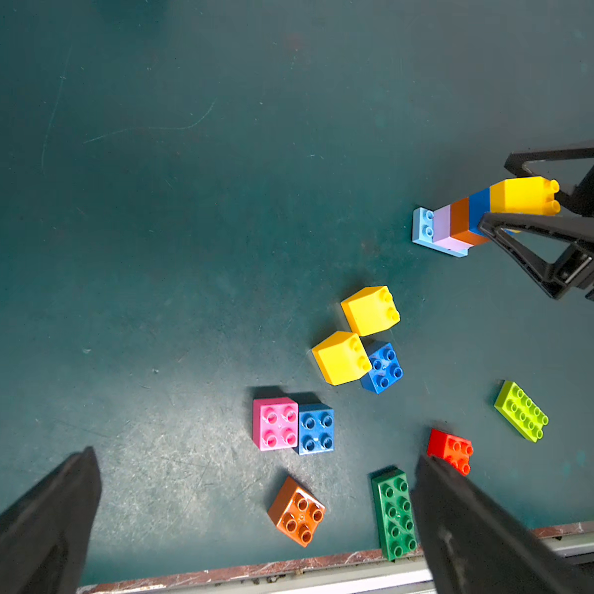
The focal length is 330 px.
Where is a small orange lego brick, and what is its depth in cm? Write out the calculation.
Pixel: (297, 512)
Edge pixels: (276, 497), (317, 527)
Span in pixels = sqrt((317 - 276)**2 + (527 - 497)**2) = 51 px
True span ~ 3.8 cm
Depth = focal length * true span / span in pixels = 330 * 3.8 / 51 = 24.6 cm
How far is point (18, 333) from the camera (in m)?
0.219
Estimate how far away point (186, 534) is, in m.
0.246
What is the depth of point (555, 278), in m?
0.231
